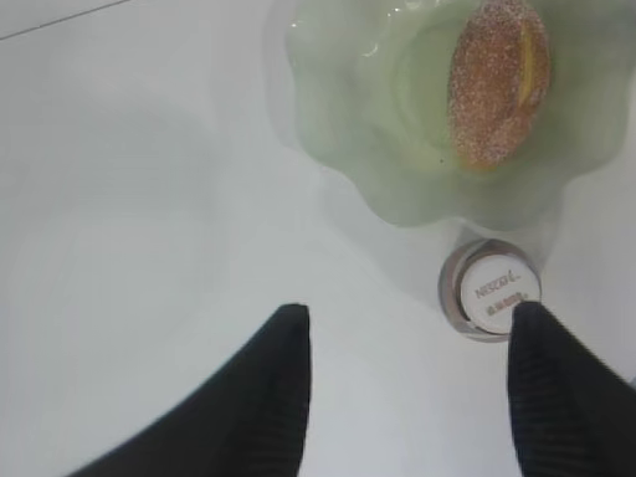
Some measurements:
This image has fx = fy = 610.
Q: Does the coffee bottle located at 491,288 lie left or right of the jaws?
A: right
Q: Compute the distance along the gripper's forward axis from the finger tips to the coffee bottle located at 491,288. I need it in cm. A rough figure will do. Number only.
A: 12
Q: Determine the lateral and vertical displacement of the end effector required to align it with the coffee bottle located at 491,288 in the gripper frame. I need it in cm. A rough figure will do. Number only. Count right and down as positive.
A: 3, 6
